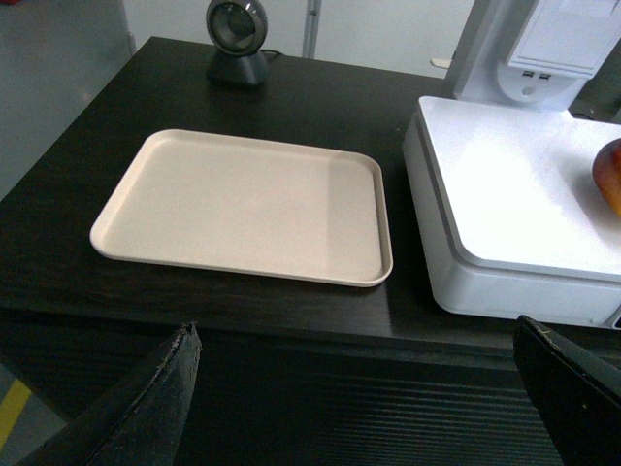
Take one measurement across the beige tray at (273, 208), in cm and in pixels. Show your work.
Physical size ≈ 30.2 cm
Endpoints: (114, 191), (386, 221)
Size in the image = √((386 − 114)² + (221 − 191)²) = 274 px
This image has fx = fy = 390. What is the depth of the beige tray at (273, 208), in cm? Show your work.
Distance from the camera = focal length × physical size ÷ size in the image = 390 × 30.2 ÷ 274 = 43.0 cm
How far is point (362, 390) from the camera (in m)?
0.417
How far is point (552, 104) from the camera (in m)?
0.587
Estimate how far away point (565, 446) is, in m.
0.084
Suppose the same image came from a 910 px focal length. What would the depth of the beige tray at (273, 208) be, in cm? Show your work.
Distance from the camera = focal length × physical size ÷ size in the image = 910 × 30.2 ÷ 274 = 100.3 cm
